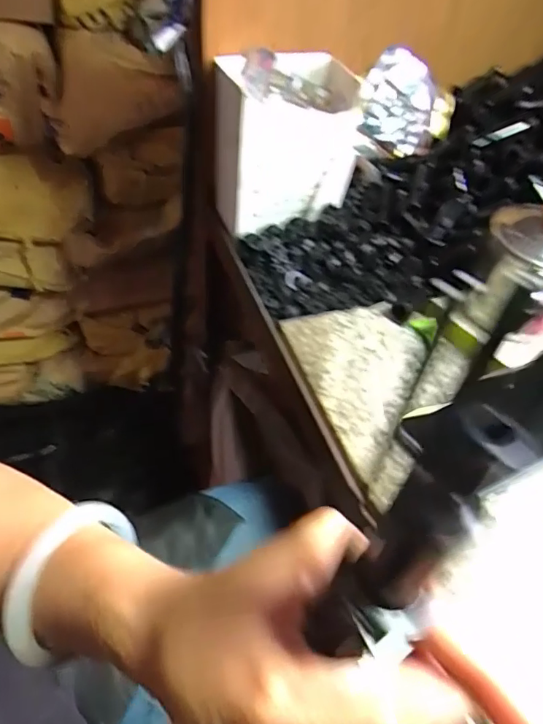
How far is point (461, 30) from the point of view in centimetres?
57.9

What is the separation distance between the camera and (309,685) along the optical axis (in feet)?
0.46

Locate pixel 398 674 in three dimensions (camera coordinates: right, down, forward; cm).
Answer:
(3.6, 8.8, 14.8)

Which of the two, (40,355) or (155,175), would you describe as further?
(40,355)

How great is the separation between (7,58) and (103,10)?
17.4 cm

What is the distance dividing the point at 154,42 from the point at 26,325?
90.1cm

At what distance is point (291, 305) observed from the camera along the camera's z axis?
1.559 feet

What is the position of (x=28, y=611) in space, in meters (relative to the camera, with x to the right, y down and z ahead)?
(-0.100, 0.103, 0.214)

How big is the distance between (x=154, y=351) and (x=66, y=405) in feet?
0.87

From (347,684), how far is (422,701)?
0.02 meters

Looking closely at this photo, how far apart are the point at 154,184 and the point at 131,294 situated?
0.993 feet

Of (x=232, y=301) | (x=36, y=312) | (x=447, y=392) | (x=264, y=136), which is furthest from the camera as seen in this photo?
(x=36, y=312)

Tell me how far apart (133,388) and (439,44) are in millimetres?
983

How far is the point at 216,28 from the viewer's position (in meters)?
0.48

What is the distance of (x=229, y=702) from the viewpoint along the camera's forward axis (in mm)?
144

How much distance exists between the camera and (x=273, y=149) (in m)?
0.49

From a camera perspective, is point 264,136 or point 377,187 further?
point 377,187

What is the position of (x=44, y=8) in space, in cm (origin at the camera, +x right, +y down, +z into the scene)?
(-36.2, -56.5, 83.2)

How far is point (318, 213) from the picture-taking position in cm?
54.7

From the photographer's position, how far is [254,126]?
1.537 ft

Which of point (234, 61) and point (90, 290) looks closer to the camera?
point (234, 61)

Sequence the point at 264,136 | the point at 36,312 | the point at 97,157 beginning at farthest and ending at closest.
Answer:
the point at 36,312 → the point at 97,157 → the point at 264,136

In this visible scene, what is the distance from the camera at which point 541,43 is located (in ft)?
2.08
